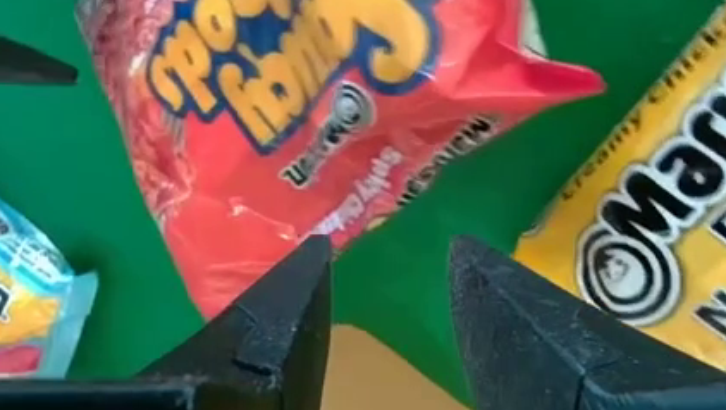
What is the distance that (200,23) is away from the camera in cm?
13.8

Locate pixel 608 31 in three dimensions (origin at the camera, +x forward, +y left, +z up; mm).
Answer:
(139, -61, 43)

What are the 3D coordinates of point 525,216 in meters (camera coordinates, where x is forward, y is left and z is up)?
(0.166, -0.047, -0.003)

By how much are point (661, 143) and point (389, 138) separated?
0.057m

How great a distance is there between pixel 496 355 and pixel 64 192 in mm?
243

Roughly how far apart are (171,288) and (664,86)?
209 millimetres

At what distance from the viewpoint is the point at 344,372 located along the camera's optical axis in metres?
0.185

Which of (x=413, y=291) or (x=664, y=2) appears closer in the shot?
(x=664, y=2)

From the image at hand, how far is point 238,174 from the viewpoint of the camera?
0.148 m

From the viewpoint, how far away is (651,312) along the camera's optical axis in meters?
0.127

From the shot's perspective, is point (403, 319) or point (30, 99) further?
point (30, 99)

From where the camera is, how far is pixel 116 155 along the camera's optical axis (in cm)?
23.9

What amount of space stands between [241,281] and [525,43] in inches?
3.80

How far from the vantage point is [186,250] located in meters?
0.161

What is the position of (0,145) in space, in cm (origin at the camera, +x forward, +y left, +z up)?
(27.8, 18.2, 3.0)

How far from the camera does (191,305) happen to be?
25.0 cm

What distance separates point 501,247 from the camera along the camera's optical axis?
0.173 m

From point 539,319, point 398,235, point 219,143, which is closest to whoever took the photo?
point 539,319

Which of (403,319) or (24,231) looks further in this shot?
(24,231)

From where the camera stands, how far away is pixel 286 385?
62 mm

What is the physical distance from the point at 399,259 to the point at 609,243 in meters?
0.077

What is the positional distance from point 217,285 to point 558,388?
0.111 meters

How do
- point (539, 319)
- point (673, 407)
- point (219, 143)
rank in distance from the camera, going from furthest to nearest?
point (219, 143) > point (539, 319) > point (673, 407)
